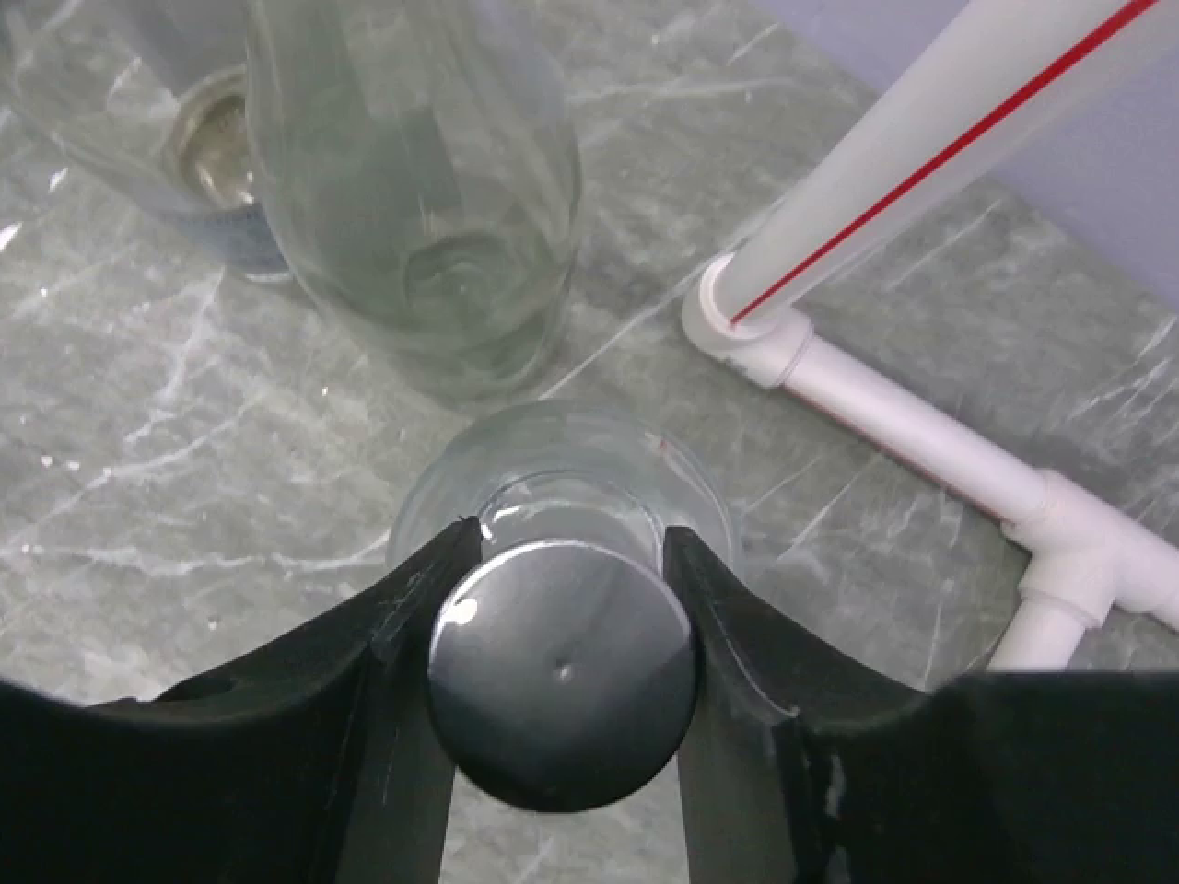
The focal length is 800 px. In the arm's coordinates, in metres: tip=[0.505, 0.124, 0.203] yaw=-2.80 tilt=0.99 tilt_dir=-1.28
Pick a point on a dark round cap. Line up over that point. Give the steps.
Dark round cap: pixel (560, 673)
Where the gripper would land: (569, 538)
Error right in the picture ≈ -0.003 m
Error up in the picture ≈ -0.016 m
Picture right, in the arm's axes = (cos(yaw), sin(yaw)) = (cos(-2.80), sin(-2.80)) = (-0.942, -0.335)
Picture up, in the arm's axes = (-sin(yaw), cos(yaw)) = (0.335, -0.942)
Move = error right × picture right + error up × picture up = -0.003 × (-0.942, -0.335) + (-0.016) × (0.335, -0.942) = (-0.003, 0.016) m
Target = tip + move = (0.505, 0.124) + (-0.003, 0.016) = (0.502, 0.140) m
Distance to move = √((-0.003)² + 0.016²) = 0.016 m
Lined up to begin with (within 0.02 m)? 0.016 < 0.02, so yes
